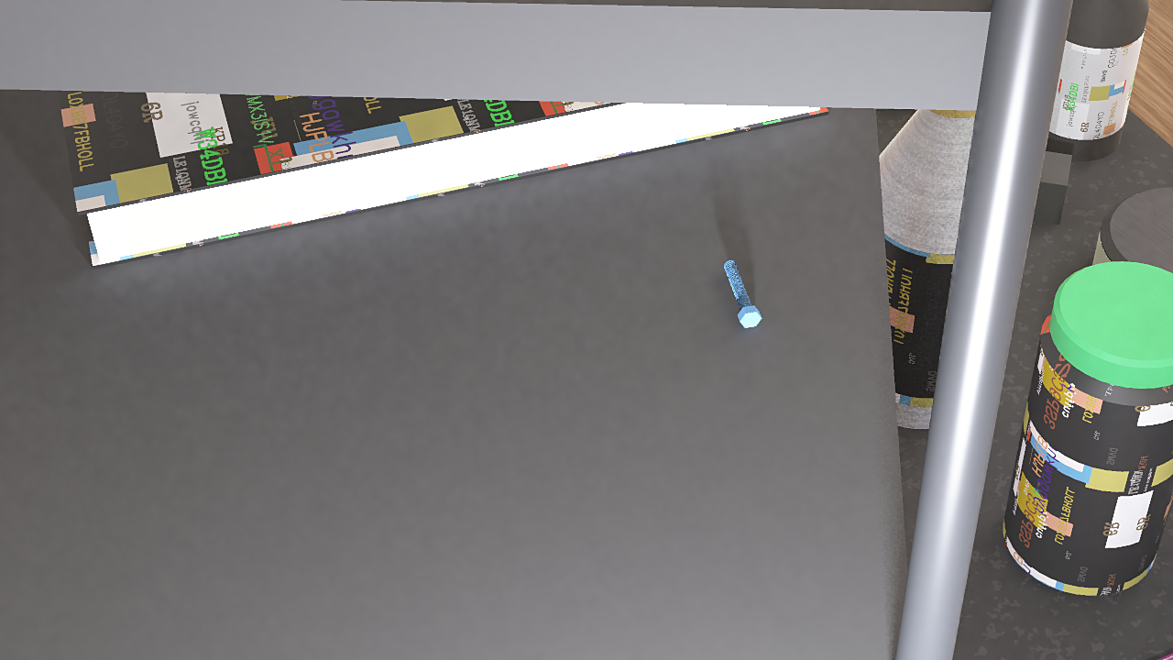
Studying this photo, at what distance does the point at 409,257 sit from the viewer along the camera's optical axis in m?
0.458

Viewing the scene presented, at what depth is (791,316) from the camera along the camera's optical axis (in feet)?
1.440

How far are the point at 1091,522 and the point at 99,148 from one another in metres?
0.460

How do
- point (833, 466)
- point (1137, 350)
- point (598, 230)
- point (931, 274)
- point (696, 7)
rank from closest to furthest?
1. point (696, 7)
2. point (833, 466)
3. point (598, 230)
4. point (1137, 350)
5. point (931, 274)

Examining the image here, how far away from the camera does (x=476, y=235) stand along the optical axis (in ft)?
1.522

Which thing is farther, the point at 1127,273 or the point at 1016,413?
the point at 1016,413

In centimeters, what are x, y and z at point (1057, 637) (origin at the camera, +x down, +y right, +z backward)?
(13.1, 20.1, -77.9)

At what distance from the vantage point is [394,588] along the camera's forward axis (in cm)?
38.2

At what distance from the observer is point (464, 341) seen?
0.436m

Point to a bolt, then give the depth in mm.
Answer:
[741,296], 439 mm

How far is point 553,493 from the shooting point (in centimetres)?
40.0

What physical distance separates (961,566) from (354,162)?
0.205 m

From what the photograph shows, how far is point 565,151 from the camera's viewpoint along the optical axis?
0.480m

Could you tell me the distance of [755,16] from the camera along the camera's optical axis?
0.252 m

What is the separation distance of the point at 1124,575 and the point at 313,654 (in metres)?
0.502

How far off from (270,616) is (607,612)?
0.069 m

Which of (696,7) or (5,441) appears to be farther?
(5,441)

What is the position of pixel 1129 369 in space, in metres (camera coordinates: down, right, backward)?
(0.015, 0.207, -0.699)
